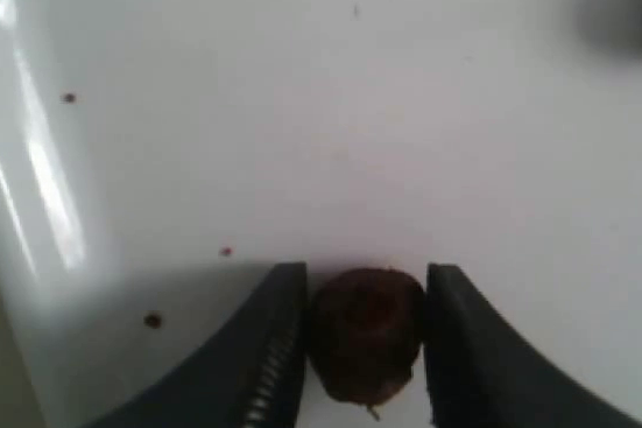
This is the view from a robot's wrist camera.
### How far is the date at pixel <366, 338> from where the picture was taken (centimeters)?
10.5 cm

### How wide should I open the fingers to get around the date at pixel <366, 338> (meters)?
0.022 m

